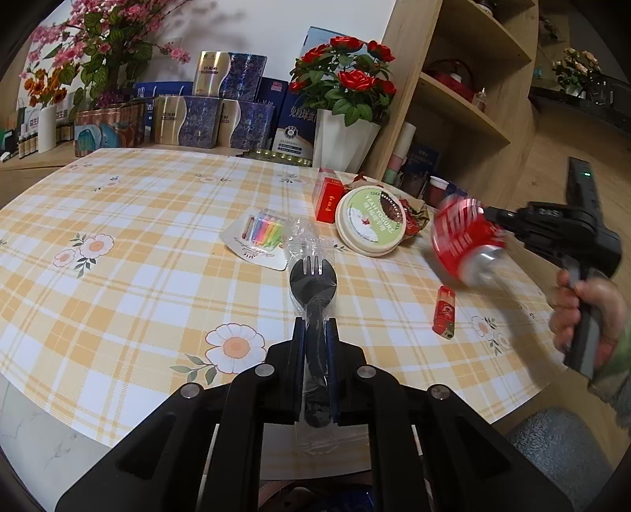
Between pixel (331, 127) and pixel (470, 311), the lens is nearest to pixel (470, 311).
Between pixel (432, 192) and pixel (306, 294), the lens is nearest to pixel (306, 294).
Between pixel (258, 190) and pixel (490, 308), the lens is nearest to pixel (490, 308).
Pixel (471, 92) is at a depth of 59 cm.
